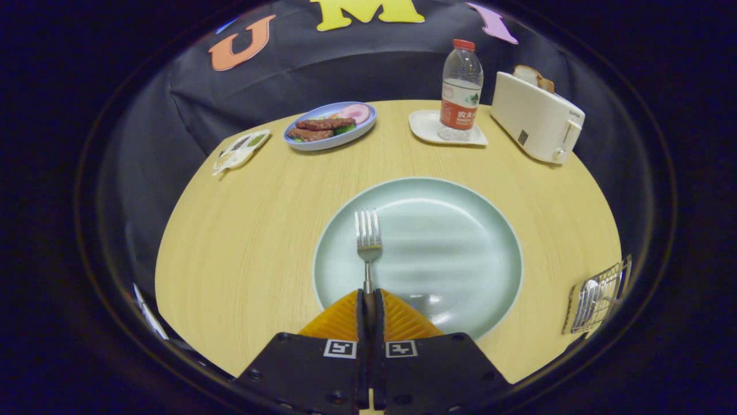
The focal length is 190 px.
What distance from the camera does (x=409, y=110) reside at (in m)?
0.397

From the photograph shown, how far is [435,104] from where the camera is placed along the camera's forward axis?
1.364ft

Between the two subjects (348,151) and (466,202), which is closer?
(466,202)

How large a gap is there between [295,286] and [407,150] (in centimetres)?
28.9

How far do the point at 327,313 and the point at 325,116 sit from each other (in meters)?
0.469

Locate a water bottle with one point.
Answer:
[461, 86]

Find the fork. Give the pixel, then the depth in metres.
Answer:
(368, 237), 0.197 metres

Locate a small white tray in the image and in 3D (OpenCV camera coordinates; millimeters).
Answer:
[429, 128], at (112, -194, 330)

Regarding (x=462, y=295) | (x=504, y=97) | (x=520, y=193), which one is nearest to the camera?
(x=462, y=295)

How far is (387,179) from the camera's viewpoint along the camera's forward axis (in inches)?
10.39

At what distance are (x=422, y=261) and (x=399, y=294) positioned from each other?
45 mm

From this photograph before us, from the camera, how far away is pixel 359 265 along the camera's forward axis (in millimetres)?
184

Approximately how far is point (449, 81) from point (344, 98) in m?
0.459

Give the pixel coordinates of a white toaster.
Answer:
(535, 115)

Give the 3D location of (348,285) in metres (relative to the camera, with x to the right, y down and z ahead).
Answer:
(-0.025, 0.084, 0.170)

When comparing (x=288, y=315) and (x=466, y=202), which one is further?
(x=466, y=202)

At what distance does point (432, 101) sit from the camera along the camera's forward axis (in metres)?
0.433

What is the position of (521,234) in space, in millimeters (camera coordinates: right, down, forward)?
(192, 34, 182)

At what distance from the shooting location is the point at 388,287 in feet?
0.551

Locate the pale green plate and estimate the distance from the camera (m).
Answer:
(455, 230), 0.196 m

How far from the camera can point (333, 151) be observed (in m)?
0.323

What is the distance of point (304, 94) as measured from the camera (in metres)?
0.495

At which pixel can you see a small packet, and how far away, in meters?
(240,151), 0.358 meters
